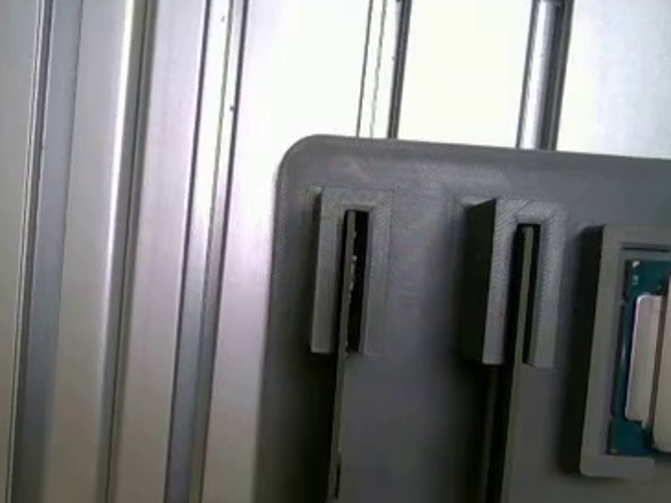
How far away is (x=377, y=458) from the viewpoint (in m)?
0.173

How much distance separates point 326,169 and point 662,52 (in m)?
0.089

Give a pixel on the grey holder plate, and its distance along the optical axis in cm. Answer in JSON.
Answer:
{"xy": [420, 254], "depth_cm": 17.7}

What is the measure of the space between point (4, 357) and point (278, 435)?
71 mm

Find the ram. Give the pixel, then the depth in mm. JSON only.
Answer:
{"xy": [335, 417], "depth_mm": 153}

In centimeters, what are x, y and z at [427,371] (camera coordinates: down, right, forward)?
(2.9, 2.2, 17.5)

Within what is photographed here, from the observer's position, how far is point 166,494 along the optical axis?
176 mm

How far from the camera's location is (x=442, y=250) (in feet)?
0.582

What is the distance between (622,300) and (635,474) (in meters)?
0.040

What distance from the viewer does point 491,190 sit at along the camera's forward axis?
179mm

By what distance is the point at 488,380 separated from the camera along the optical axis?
0.567ft

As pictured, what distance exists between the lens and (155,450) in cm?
17.5

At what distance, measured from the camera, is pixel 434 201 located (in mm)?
178

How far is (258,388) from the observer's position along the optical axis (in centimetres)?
17.6

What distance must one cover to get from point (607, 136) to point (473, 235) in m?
0.047

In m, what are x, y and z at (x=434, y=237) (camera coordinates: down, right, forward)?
(-0.003, 0.023, 0.177)
